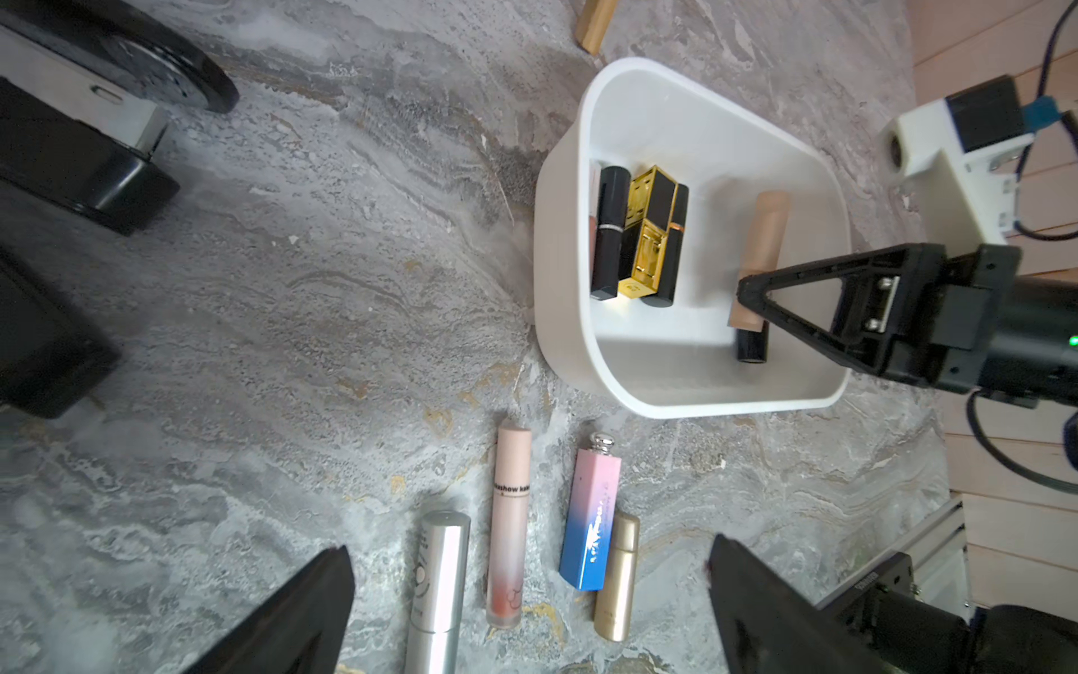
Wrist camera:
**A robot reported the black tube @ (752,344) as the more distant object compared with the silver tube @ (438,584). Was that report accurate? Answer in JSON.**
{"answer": "yes"}

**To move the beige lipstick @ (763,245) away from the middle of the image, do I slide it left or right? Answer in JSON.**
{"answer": "right"}

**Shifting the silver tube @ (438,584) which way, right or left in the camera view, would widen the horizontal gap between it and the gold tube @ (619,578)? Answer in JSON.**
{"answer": "left"}

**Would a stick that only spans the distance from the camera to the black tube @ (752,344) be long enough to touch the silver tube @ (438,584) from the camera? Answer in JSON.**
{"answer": "yes"}

